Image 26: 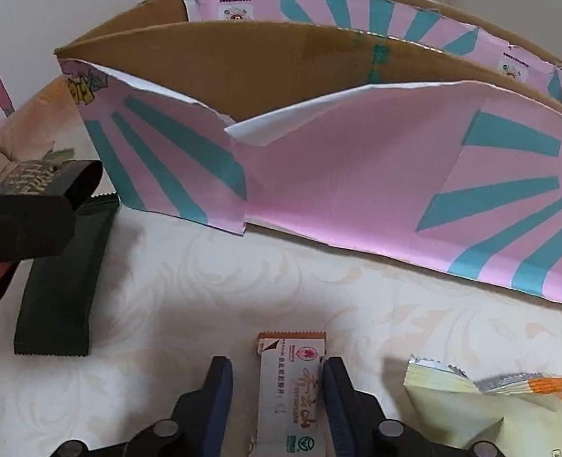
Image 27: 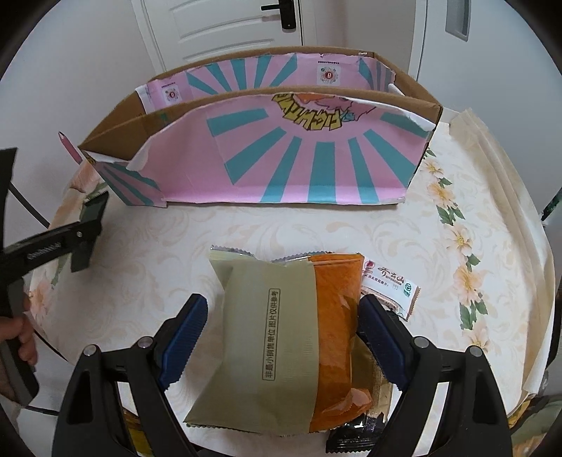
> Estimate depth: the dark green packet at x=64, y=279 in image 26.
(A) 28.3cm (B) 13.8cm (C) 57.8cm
B
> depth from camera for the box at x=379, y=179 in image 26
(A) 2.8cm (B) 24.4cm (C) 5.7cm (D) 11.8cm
D
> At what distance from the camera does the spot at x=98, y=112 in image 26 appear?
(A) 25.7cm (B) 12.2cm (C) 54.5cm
B
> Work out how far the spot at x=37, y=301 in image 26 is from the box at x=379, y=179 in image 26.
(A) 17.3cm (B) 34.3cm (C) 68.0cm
A
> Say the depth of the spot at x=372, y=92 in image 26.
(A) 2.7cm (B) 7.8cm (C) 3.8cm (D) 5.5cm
B
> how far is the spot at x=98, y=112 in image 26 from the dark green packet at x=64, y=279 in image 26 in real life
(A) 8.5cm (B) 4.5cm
A
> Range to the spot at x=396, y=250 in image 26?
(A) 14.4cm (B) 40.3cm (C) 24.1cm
A
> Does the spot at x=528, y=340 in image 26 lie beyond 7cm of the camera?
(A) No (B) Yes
B
